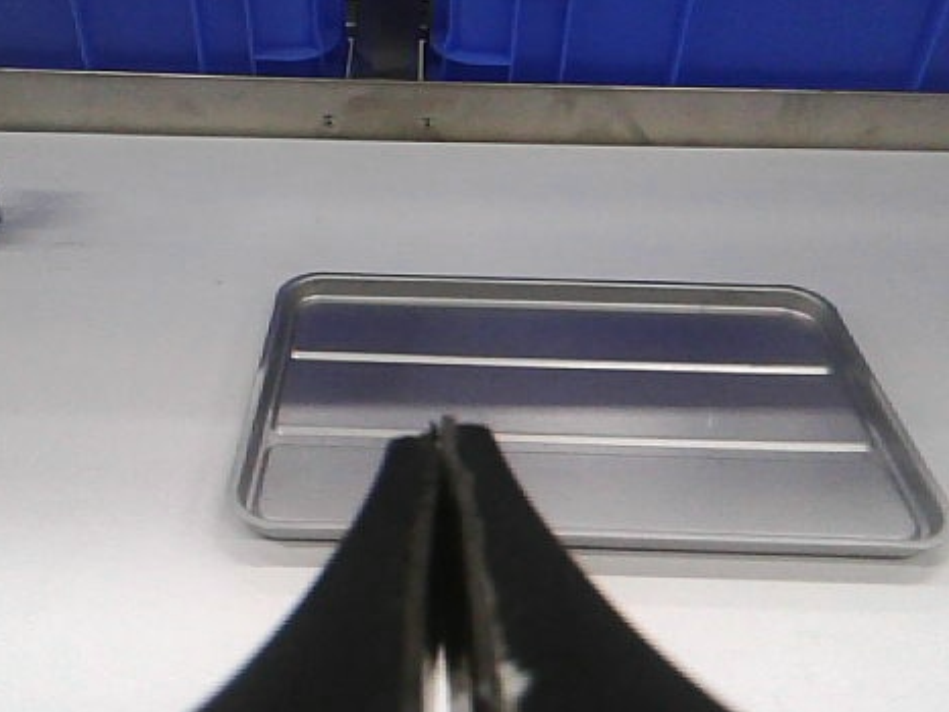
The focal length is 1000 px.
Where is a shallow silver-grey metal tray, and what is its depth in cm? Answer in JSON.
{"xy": [695, 418], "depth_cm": 37.6}
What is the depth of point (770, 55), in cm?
56.1
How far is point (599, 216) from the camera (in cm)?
51.0
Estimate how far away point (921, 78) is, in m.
0.564
